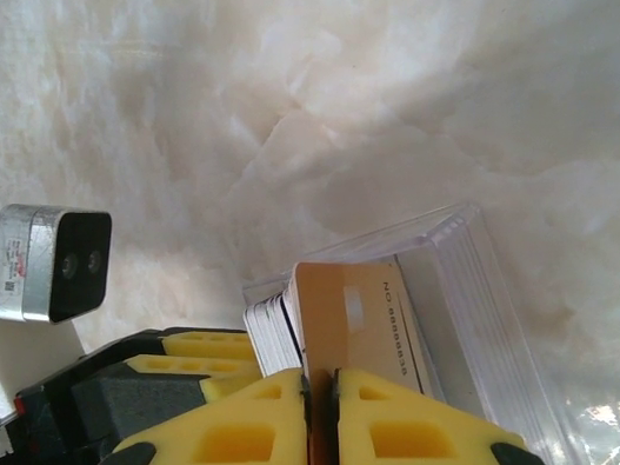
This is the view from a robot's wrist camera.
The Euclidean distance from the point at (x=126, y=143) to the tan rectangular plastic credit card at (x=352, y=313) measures 25 cm.
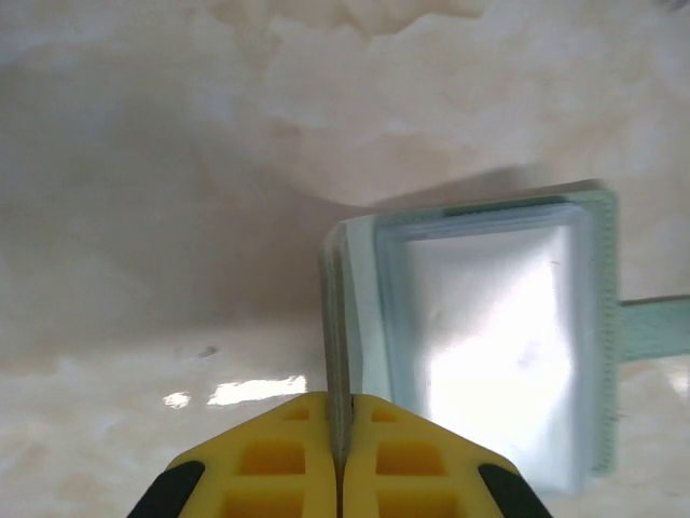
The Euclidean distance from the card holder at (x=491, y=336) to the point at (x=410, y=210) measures 5 cm.
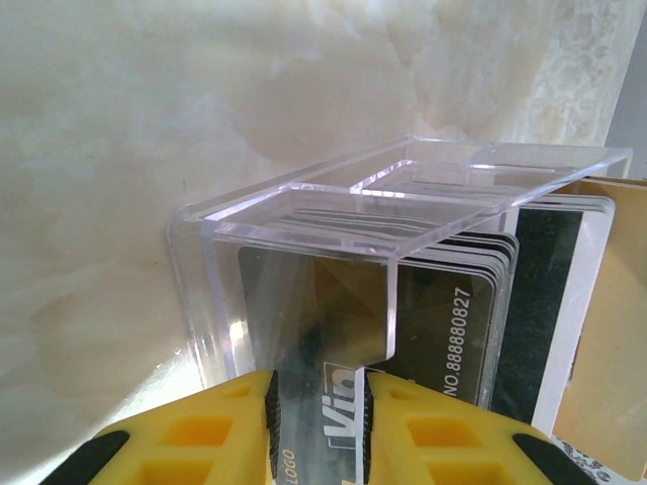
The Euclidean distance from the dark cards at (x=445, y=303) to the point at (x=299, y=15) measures 7 cm.
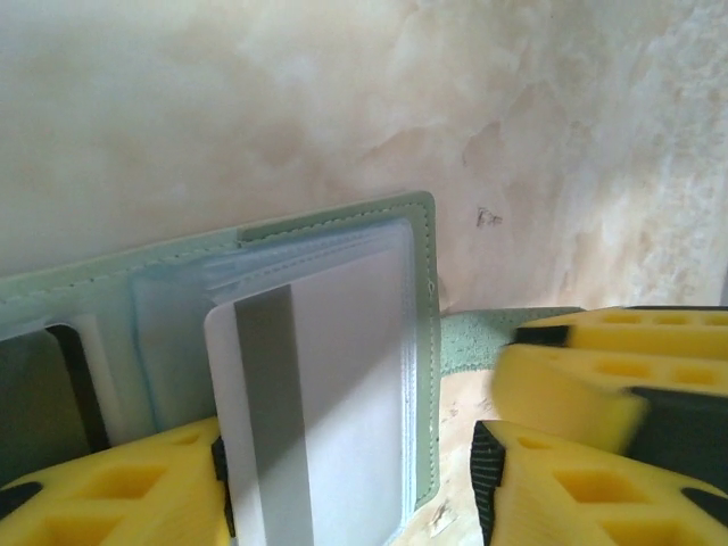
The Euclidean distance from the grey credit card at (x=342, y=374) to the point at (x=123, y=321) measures 5 cm.
